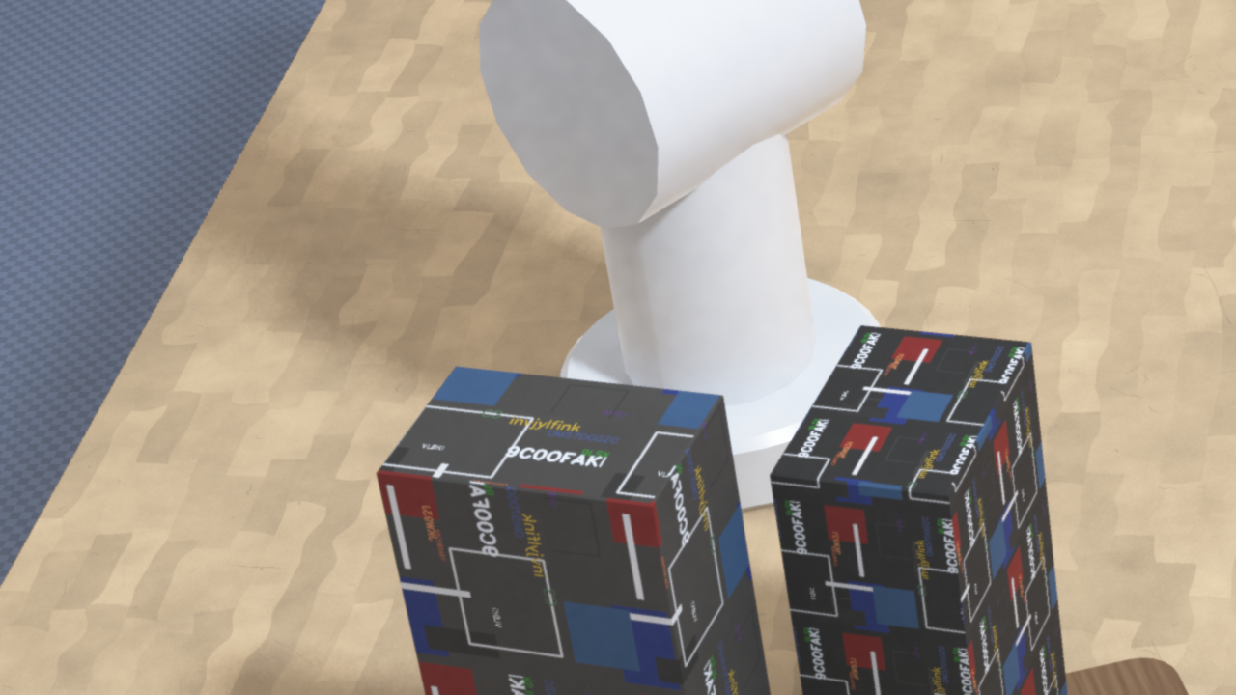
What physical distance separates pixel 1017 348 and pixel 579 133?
23.3 cm

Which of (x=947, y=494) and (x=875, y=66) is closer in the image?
(x=947, y=494)

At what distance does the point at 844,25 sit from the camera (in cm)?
146.2

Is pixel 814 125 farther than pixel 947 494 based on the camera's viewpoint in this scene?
Yes

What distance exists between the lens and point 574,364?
156.5 centimetres

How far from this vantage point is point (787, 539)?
126.7 cm

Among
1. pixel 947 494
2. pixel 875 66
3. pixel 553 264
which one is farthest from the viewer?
pixel 875 66

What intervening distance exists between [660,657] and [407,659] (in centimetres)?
25.5

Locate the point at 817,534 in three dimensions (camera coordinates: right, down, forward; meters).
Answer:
(0.068, 0.064, 1.261)

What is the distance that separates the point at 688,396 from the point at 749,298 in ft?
0.841

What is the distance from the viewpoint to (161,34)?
137.30 inches

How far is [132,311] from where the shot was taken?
10.068 feet

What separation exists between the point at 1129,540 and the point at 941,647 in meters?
0.218

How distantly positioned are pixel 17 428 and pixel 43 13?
2.407 feet

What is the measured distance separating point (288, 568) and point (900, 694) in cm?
34.0

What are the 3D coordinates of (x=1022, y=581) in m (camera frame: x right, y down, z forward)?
(0.144, 0.083, 1.316)

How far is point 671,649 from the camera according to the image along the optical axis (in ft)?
4.029

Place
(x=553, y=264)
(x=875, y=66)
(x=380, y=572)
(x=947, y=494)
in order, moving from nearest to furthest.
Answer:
1. (x=947, y=494)
2. (x=380, y=572)
3. (x=553, y=264)
4. (x=875, y=66)

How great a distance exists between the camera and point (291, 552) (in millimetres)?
1541

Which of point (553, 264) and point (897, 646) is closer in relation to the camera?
point (897, 646)

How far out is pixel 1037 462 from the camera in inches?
51.94

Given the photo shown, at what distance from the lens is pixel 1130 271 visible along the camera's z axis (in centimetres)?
162.7

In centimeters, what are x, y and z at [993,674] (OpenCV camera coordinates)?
(13.1, 11.4, 129.4)
